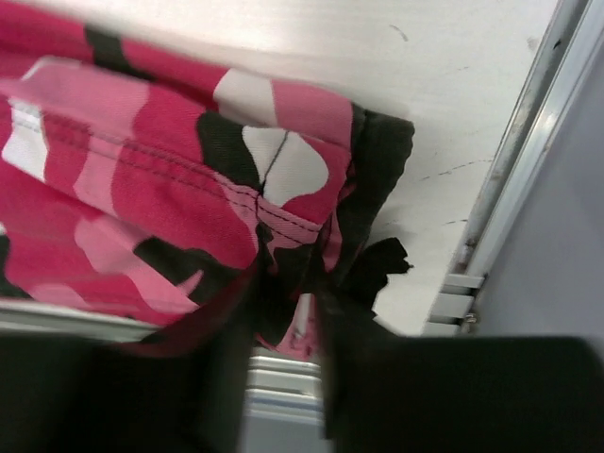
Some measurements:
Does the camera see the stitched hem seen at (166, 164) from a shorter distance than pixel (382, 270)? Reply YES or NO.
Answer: YES.
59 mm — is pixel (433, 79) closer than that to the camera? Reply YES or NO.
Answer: NO.
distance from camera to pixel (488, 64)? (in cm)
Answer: 14 cm.
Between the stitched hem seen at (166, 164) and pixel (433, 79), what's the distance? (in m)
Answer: 0.11 m.
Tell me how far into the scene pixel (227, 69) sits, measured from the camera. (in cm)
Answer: 15 cm.
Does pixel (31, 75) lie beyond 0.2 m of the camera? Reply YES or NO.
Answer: NO.
